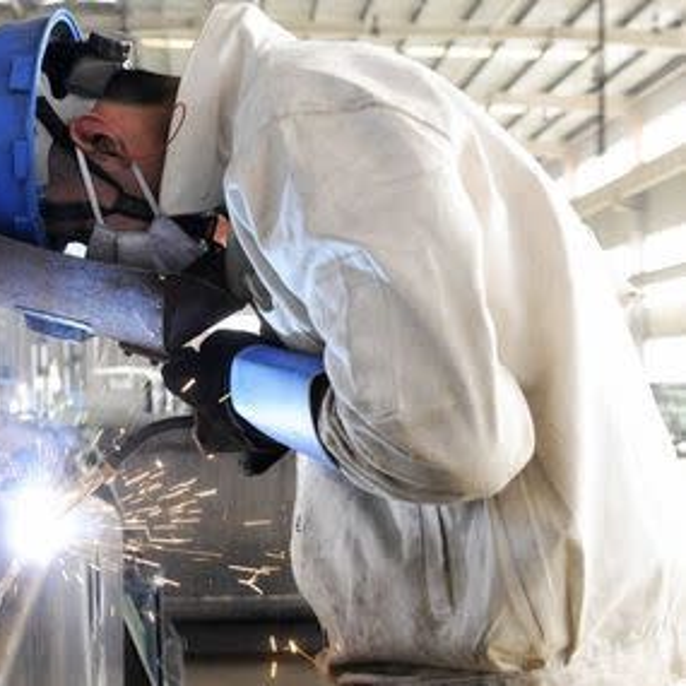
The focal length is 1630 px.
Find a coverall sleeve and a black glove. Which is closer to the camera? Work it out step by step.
Coverall sleeve: pixel (388, 297), depth ~ 126.2 cm
Black glove: pixel (215, 400), depth ~ 161.2 cm
Comparison: 126.2 < 161.2
Answer: coverall sleeve
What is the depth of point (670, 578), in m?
1.477
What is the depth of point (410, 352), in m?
1.262
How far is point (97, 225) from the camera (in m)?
1.549
